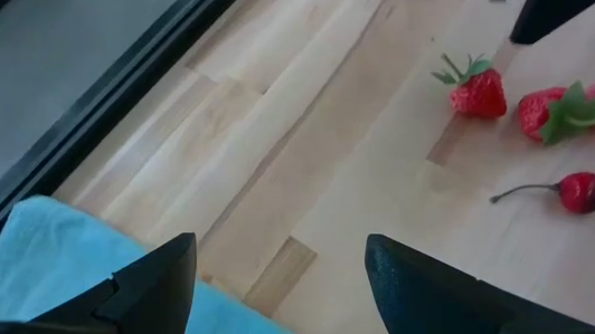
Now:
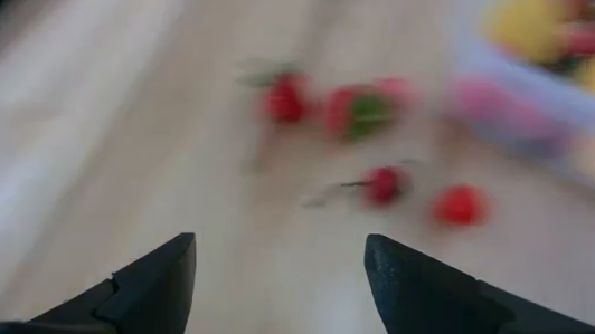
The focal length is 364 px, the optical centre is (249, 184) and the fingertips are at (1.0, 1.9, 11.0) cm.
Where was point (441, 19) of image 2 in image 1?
out of view
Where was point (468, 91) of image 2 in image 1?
out of view
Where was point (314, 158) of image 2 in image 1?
[501, 156]
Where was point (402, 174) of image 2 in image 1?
out of view
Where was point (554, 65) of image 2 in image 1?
out of view
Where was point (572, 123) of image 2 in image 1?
out of view
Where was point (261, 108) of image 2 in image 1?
[448, 103]
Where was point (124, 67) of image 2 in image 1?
[323, 58]
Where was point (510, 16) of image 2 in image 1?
out of view
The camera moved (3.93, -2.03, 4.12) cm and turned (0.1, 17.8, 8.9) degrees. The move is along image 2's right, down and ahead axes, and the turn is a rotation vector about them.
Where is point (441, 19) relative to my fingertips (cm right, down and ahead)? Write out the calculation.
Match in image 1: out of view, so can't triangulate
Estimated depth ≈ 27.9 cm
Right of the camera ≈ 14.9 cm
Down from the camera ≈ -12.9 cm
Offset = (right, down, depth) - fingertips = (14.9, -12.9, 27.9) - (1.0, 1.9, 11.0) = (13.9, -14.8, 16.9) cm
Is that point where the fingertips would close? no
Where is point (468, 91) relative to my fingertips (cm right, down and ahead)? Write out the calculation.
Match in image 1: out of view, so can't triangulate
Estimated depth ≈ 22.6 cm
Right of the camera ≈ 13.8 cm
Down from the camera ≈ -5.9 cm
Offset = (right, down, depth) - fingertips = (13.8, -5.9, 22.6) - (1.0, 1.9, 11.0) = (12.8, -7.8, 11.6) cm
Is that point where the fingertips would close? no
